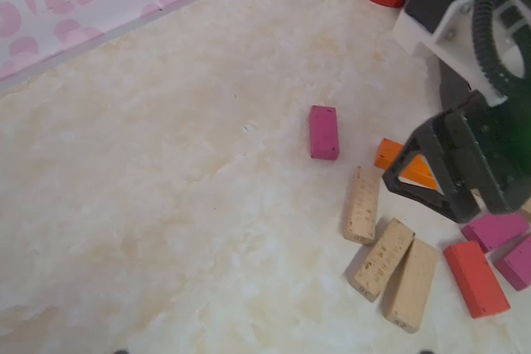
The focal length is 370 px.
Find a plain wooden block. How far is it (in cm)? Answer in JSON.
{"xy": [379, 264], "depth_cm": 32.2}
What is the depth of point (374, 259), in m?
0.33
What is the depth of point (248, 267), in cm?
32.4
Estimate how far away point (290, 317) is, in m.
0.30
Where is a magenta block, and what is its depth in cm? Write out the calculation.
Location: (322, 115)
Edges: (323, 106), (325, 159)
Size in the image = sqrt((325 - 323)^2 + (159 - 106)^2) = 53 px
True size: about 6.1 cm
Depth = focal length * true size / size in the image = 370 * 6.1 / 53 = 42.6 cm
